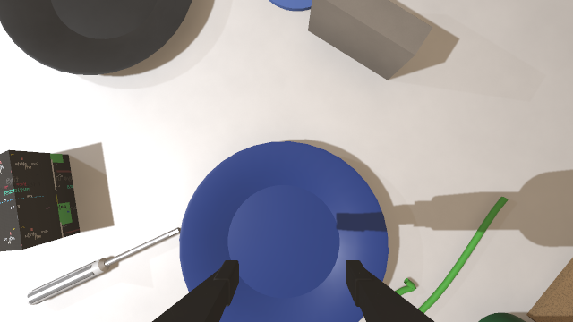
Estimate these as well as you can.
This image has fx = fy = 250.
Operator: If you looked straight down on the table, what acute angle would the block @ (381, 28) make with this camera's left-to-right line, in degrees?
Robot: 33 degrees
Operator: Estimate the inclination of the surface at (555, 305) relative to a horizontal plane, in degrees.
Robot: 0 degrees
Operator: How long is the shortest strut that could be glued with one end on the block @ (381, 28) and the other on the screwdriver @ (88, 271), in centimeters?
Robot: 23.1 cm
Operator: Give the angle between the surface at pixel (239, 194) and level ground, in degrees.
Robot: 23 degrees
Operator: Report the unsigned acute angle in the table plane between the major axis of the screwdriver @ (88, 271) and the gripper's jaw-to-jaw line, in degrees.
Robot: 25 degrees
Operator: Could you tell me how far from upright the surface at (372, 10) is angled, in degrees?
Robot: 90 degrees
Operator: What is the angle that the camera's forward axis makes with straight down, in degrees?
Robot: 2 degrees
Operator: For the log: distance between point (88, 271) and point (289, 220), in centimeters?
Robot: 19.1 cm
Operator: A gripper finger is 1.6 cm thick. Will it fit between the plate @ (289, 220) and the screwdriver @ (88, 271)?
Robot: no
